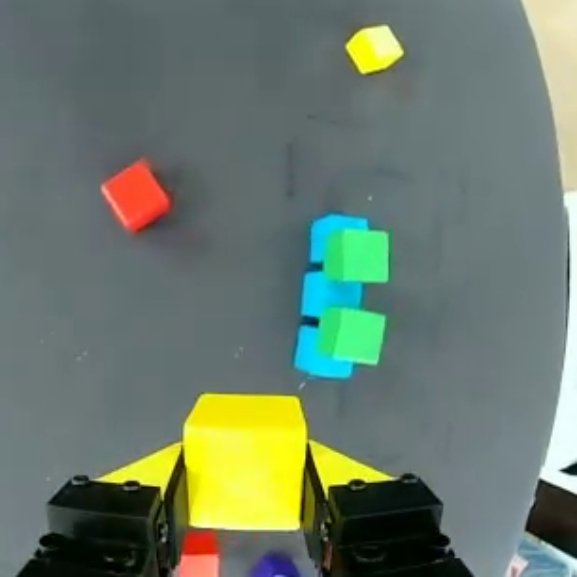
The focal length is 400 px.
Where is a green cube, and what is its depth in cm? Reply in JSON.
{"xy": [349, 334], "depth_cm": 22.2}
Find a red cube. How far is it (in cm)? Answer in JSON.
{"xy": [136, 195], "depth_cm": 21.8}
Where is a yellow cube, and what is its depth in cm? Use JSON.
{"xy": [374, 48], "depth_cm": 25.7}
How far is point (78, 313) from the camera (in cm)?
24.0
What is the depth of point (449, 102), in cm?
30.8
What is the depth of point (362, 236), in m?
0.222
